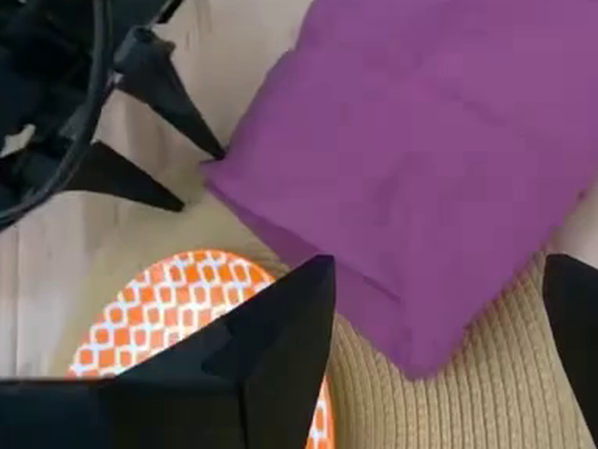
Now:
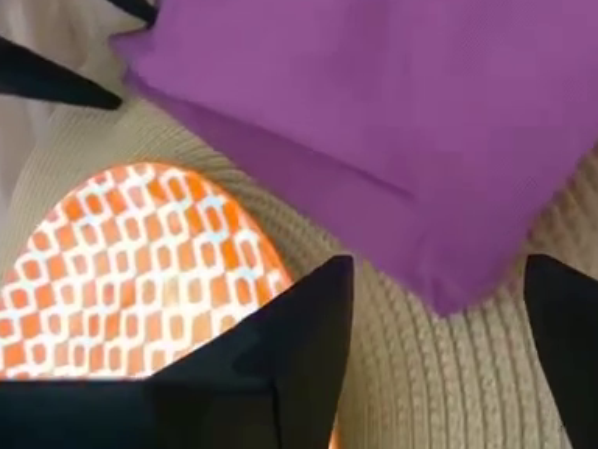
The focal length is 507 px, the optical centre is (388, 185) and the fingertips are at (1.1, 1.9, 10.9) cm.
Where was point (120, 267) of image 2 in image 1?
[185, 321]
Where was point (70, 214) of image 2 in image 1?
[154, 278]
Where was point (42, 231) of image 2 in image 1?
[131, 287]
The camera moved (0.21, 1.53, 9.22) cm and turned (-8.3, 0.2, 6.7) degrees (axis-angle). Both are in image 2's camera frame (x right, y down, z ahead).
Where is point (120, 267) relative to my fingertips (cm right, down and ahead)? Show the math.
Same point in image 1: (185, 321)
Lens distortion: small
Corrected for the turn = (185, 321) rotated by (8.3, -0.2, -6.7) degrees = (202, 267)
Shift in x = 202 - 120 = 82 px
Pixels from centre = 202 - 388 = -186 px
Depth = (focal length * move right - pixels from centre * move ahead) / shift = (507 * 0.21 - (-186) * 9.22) / 82 = (106.47 - (-1714.92)) / 82 = 1821.39 / 82 = 22.2 cm
Right of the camera: about -11.9 cm
Down from the camera: about 3.6 cm
Offset = (right, down, depth) - fingertips = (-11.9, 3.6, 22.2) - (1.1, 1.9, 10.9) = (-13.0, 1.7, 11.3) cm
Would closing now pinch that exact spot? no
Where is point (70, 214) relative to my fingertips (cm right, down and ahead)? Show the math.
Same point in image 1: (154, 278)
Lens distortion: small
Corrected for the turn = (154, 278) rotated by (8.3, -0.2, -6.7) degrees = (164, 230)
Shift in x = 164 - 70 = 94 px
Pixels from centre = 164 - 388 = -224 px
Depth = (focal length * move right - pixels from centre * move ahead) / shift = (507 * 0.21 - (-224) * 9.22) / 94 = (106.47 - (-2065.28)) / 94 = 2171.75 / 94 = 23.1 cm
Right of the camera: about -14.6 cm
Down from the camera: about 1.3 cm
Offset = (right, down, depth) - fingertips = (-14.6, 1.3, 23.1) - (1.1, 1.9, 10.9) = (-15.7, -0.6, 12.2) cm
Would closing now pinch that exact spot? no
